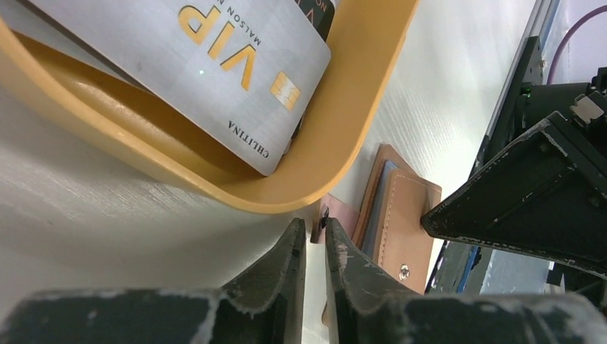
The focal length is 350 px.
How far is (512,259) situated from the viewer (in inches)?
17.42

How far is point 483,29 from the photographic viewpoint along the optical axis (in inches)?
11.59

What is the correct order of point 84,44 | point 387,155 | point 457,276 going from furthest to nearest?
point 457,276, point 387,155, point 84,44

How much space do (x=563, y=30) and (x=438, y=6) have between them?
44.3cm

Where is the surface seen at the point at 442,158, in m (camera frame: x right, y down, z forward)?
(0.105, -0.010, 0.259)

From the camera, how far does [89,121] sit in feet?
0.190

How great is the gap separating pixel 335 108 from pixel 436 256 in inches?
7.72

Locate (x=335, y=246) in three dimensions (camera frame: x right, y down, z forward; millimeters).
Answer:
(10, 22, 105)

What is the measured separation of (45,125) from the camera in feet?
0.292

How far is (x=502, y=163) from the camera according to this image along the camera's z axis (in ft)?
0.527

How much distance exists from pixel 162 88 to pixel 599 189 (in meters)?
0.158

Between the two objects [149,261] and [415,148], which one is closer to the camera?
[149,261]

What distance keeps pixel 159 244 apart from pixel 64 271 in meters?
0.026

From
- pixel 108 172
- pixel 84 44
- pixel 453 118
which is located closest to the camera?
pixel 84 44

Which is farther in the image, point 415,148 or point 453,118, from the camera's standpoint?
point 453,118

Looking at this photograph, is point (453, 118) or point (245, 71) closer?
point (245, 71)

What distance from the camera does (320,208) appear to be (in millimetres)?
162

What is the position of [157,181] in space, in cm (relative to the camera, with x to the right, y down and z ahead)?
(-4.5, 0.3, 11.0)

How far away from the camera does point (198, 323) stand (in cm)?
3.1

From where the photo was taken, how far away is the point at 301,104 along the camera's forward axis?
0.399ft

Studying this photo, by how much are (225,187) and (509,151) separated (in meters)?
0.129

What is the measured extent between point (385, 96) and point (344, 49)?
0.067 meters

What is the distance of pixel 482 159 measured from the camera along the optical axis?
1.075 ft
